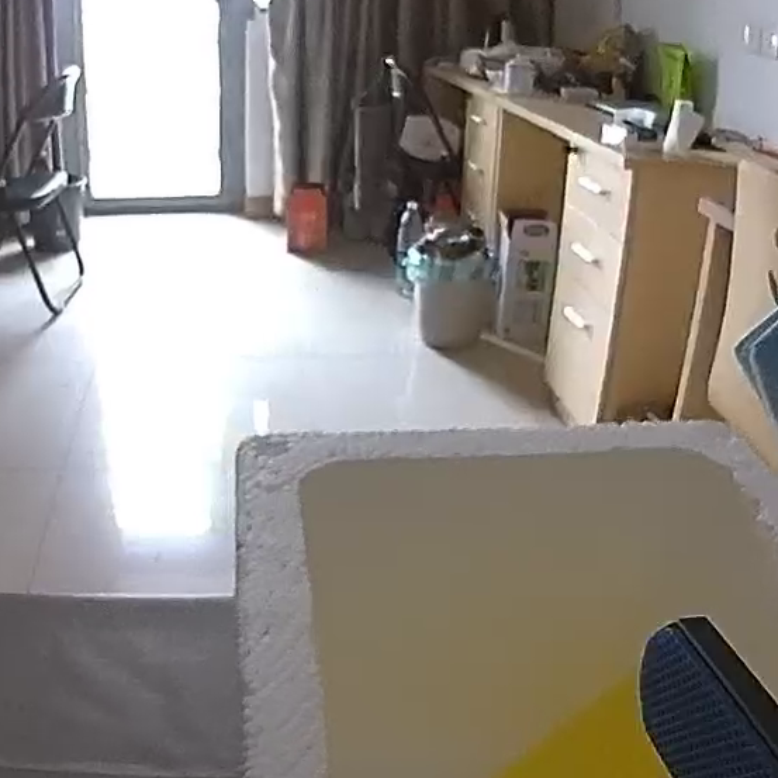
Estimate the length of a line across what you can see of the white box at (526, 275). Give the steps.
True span ≈ 37.7 cm
Edges: (521, 347), (532, 215)
Apparent span = sqrt((532 - 521)^2 + (347 - 215)^2) = 132 px
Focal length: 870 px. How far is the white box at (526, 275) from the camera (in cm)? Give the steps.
Depth = focal length * true span / apparent span = 870 * 37.7 / 132 = 248.5 cm
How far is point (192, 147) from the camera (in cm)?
356.1
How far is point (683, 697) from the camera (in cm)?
8.9
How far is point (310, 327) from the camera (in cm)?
259.3
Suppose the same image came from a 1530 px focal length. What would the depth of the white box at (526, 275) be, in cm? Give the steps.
Depth = focal length * true span / apparent span = 1530 * 37.7 / 132 = 437.0 cm
